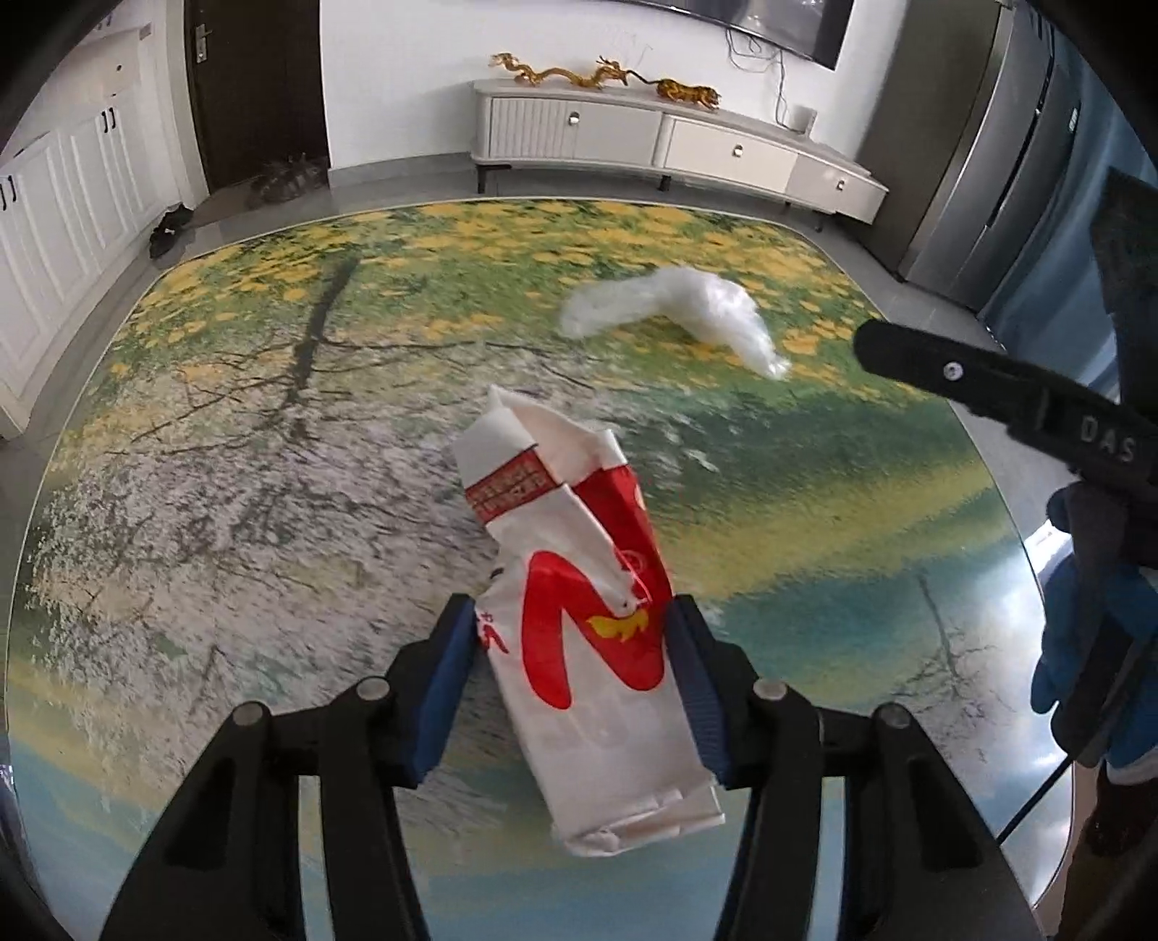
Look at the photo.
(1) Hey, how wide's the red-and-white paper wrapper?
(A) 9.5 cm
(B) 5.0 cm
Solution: B
